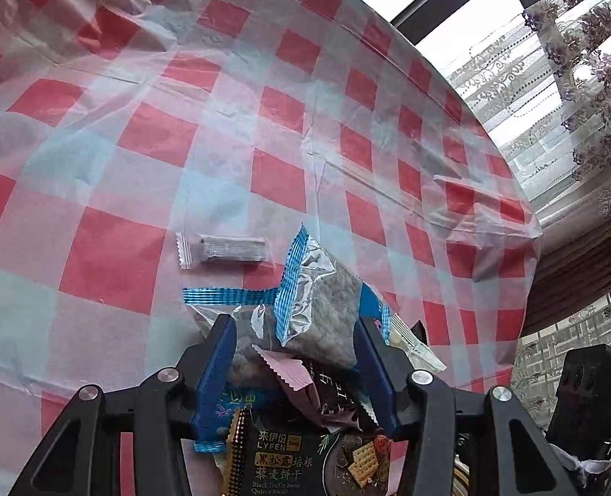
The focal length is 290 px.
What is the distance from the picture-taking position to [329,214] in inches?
10.69

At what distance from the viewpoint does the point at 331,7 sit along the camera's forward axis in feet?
1.047

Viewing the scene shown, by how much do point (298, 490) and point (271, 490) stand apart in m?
0.016

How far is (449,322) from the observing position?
33.8 cm

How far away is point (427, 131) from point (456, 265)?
0.239m

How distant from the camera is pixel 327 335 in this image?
0.143 m

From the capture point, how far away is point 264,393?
13.0 centimetres

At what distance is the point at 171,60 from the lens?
0.750 feet

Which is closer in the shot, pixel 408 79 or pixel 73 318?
pixel 73 318

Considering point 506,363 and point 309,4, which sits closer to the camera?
point 309,4

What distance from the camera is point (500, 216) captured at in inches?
16.29

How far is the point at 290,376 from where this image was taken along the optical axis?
0.120 metres

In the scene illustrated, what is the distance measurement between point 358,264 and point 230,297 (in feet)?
0.487

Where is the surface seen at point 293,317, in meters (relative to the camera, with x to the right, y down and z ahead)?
(-0.006, 0.034, 0.138)

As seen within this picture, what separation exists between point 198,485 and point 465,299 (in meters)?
0.429

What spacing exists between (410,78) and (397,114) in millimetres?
92

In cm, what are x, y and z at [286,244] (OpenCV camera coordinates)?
(-1.5, -0.3, 22.2)

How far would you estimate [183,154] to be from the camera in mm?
196

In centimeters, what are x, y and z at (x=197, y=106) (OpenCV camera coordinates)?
(-9.8, -13.0, 22.5)

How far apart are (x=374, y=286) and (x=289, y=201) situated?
0.374 feet

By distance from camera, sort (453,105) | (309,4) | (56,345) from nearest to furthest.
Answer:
(56,345) → (309,4) → (453,105)

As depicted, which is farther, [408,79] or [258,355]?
[408,79]

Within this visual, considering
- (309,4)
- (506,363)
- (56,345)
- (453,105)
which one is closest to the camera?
(56,345)
